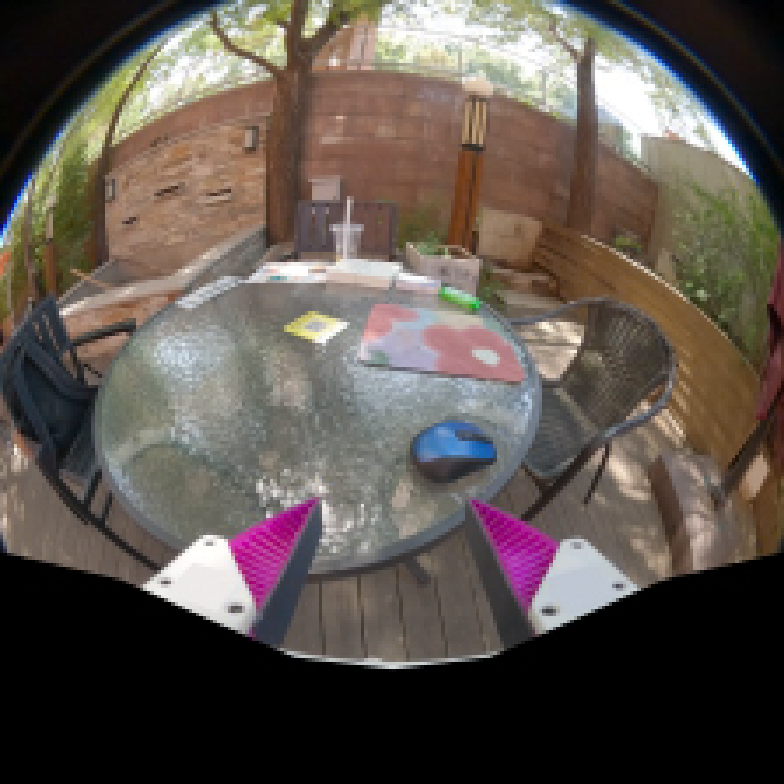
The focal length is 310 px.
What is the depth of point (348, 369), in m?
0.421
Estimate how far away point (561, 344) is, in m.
2.143
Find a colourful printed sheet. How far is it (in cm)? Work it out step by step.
Pixel: (397, 337)
Edge pixels: (365, 332), (514, 352)
Size in the image = sqrt((514 - 365)^2 + (352 - 332)^2) = 150 px
Physical size: about 25.6 cm
Distance = focal length * physical size / size in the image = 310 * 25.6 / 150 = 52.9 cm
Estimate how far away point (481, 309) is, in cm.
62.1
